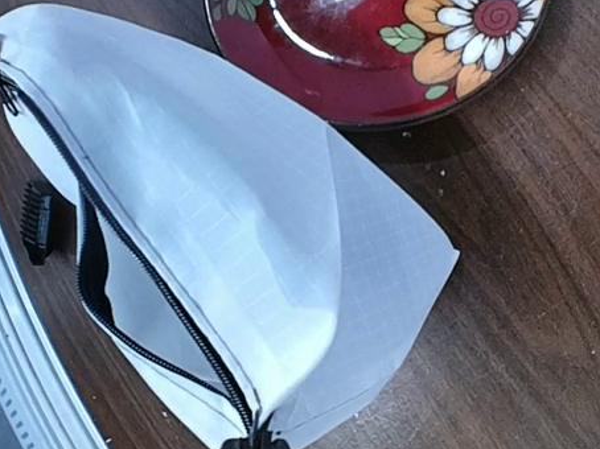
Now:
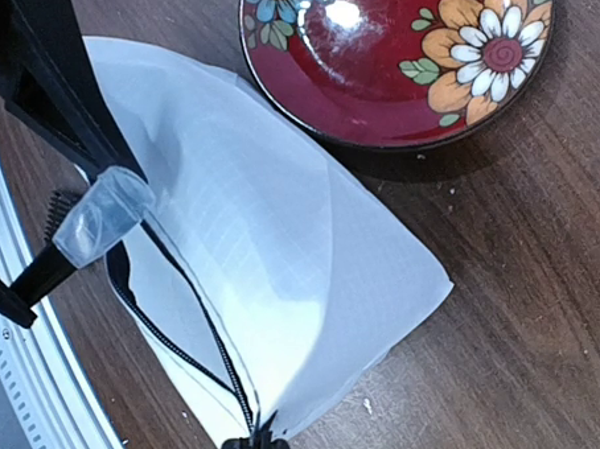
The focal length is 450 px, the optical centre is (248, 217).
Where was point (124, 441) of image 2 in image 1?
[108, 440]
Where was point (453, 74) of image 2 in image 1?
[441, 41]
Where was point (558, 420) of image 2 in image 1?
[561, 426]
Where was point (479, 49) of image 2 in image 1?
[469, 12]
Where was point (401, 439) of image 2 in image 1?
[389, 444]
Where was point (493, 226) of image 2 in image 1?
[489, 212]
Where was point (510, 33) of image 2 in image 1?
out of view
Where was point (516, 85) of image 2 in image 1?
[512, 51]
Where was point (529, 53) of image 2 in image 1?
[526, 15]
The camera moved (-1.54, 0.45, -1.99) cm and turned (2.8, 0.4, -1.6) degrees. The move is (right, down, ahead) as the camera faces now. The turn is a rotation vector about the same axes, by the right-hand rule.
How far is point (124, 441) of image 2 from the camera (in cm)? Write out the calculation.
Match in image 1: (108, 440)
Lens distortion: too large to triangulate
Depth by eye ~ 29.1 cm
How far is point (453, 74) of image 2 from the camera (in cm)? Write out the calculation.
Match in image 1: (441, 41)
Lens distortion: too large to triangulate
Depth by eye ~ 18.1 cm
